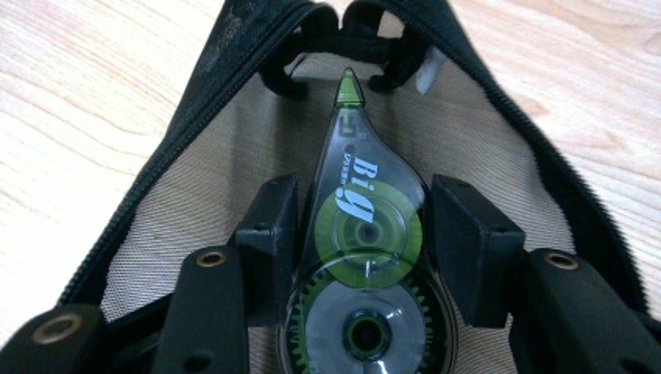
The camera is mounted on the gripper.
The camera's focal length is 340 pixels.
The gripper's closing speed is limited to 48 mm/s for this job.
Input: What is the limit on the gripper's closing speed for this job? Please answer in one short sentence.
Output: The gripper's closing speed is limited to 48 mm/s.
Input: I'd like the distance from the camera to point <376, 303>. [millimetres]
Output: Around 78 millimeters
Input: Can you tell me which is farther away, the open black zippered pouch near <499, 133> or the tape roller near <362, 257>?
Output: The open black zippered pouch
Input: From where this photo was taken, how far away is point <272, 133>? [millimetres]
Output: Around 154 millimeters
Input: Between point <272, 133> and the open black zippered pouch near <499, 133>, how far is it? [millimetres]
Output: Around 103 millimeters
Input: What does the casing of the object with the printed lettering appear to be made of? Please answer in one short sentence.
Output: The casing appears to be made of plastic.
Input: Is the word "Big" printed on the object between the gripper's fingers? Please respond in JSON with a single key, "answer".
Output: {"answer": "yes"}
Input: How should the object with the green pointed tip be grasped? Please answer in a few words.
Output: Gently by its sides, avoiding the tip.
